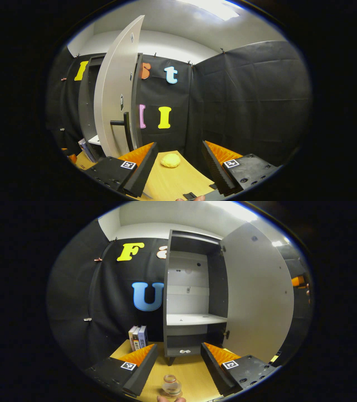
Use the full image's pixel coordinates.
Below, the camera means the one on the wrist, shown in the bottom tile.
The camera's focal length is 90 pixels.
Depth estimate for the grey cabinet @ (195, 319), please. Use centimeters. 47.1 cm
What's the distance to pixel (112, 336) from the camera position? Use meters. 0.711 m
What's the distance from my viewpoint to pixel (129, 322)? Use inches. 30.2 in
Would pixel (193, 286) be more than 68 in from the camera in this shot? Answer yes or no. No
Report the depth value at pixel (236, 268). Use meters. 0.379 m
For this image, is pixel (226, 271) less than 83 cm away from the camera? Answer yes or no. Yes
